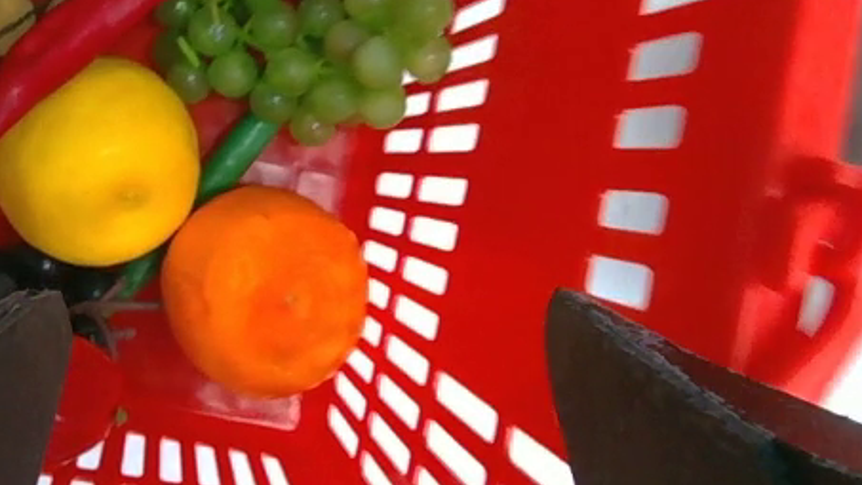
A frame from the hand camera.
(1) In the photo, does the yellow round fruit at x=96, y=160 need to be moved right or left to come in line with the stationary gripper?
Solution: Right
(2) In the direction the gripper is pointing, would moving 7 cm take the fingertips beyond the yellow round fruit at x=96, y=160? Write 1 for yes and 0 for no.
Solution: 0
